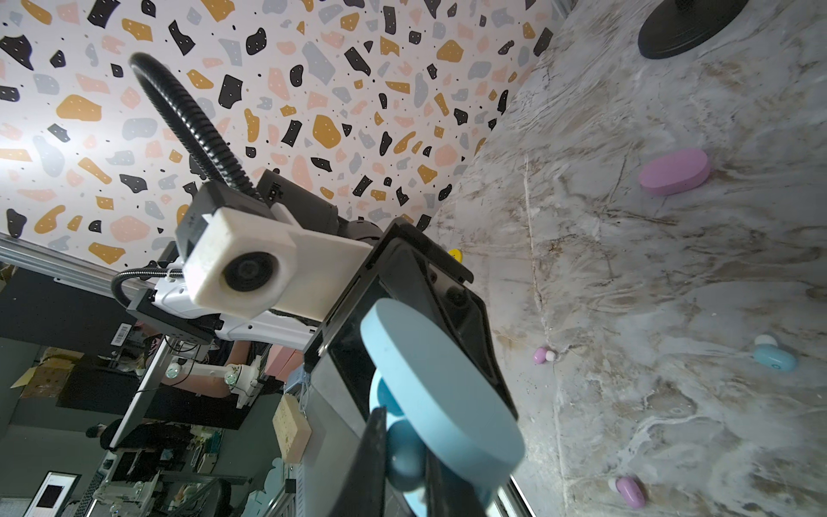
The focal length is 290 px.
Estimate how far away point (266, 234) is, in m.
0.110
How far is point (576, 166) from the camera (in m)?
0.457
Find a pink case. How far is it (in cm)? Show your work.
Position in the image: (672, 172)
Endpoints: (668, 154), (681, 192)
Size in pixels = √((681 − 668)² + (192 − 154)²) = 40 px
Real size ≈ 4.4 cm
Depth = focal length × real size ÷ size in pixels = 290 × 4.4 ÷ 40 = 31.9 cm
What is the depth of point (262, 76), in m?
0.567
